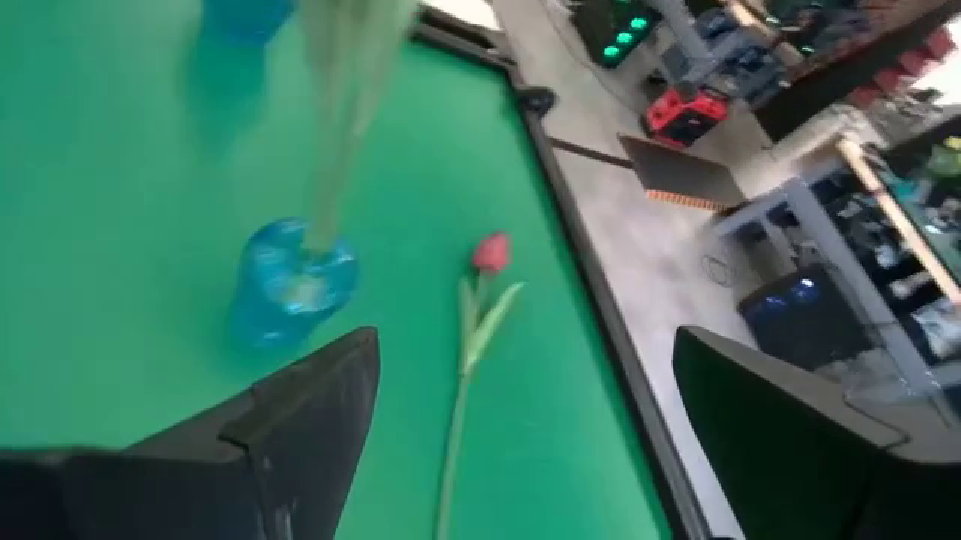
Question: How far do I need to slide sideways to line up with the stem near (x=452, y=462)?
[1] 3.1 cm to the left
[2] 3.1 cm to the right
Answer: [1] 3.1 cm to the left

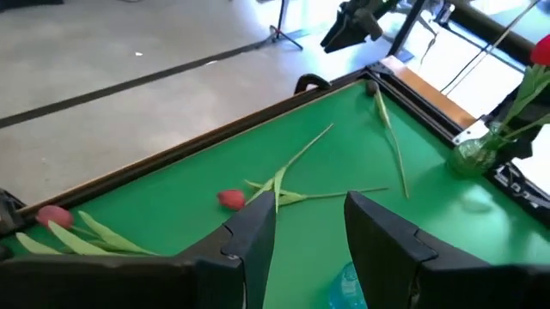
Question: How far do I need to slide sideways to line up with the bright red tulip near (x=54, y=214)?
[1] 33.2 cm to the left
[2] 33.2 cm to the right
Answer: [1] 33.2 cm to the left

